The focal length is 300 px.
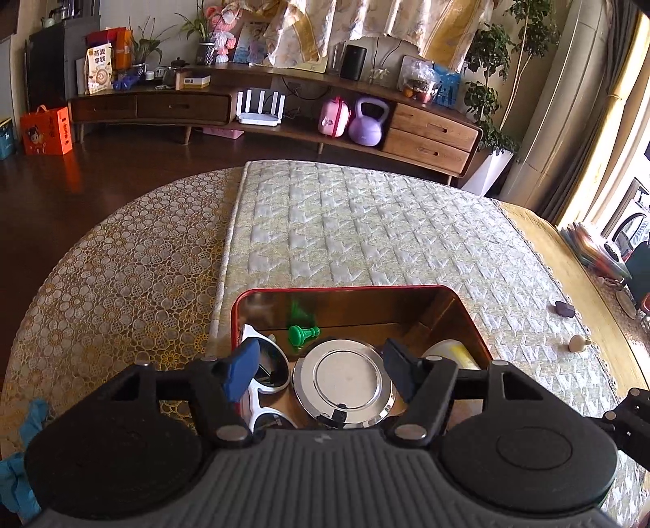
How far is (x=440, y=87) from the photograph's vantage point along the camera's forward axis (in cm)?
150.2

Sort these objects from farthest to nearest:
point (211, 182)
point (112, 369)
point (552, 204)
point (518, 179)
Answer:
point (518, 179), point (552, 204), point (211, 182), point (112, 369)

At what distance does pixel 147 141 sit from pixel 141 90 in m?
0.329

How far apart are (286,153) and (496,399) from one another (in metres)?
1.709

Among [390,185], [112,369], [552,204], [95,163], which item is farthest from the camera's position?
[552,204]

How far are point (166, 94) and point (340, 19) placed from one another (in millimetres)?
1005

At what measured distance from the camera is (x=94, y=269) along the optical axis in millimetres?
259

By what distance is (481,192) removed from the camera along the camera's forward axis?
5.484 feet

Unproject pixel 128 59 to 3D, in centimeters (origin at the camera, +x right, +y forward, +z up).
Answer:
(-123.5, 128.7, 135.5)

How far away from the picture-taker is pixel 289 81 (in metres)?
1.548

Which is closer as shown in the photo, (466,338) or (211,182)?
(466,338)

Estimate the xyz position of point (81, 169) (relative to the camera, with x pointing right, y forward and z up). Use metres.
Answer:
(-1.321, 1.211, 0.554)

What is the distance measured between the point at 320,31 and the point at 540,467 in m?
1.762

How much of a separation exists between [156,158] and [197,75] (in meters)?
0.510

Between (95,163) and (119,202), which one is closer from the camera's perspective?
(119,202)

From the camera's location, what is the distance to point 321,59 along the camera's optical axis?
1.383 m

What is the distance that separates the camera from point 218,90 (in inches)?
52.51

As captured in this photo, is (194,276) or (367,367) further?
(194,276)

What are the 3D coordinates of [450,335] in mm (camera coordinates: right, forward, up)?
(112, 244, -56)

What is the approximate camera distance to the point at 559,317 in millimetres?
348

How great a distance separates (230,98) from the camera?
1335 mm

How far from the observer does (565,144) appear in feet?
4.077

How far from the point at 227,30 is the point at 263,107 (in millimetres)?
546
